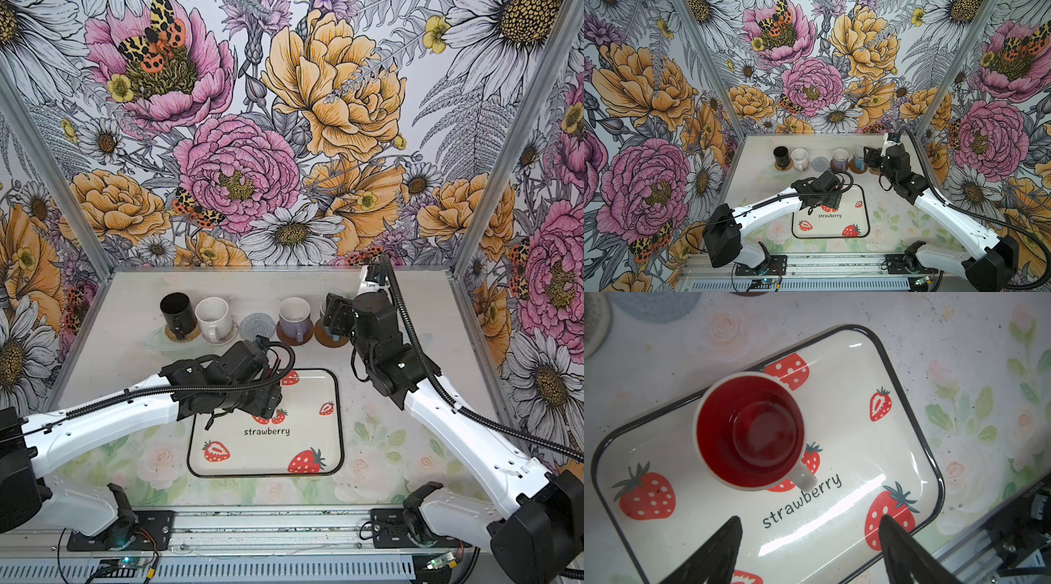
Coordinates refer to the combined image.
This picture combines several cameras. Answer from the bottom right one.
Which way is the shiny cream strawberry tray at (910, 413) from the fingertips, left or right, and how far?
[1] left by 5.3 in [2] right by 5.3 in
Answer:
[2] right by 5.3 in
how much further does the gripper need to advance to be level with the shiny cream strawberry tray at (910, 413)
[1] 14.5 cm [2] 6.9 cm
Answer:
[1] 14.5 cm
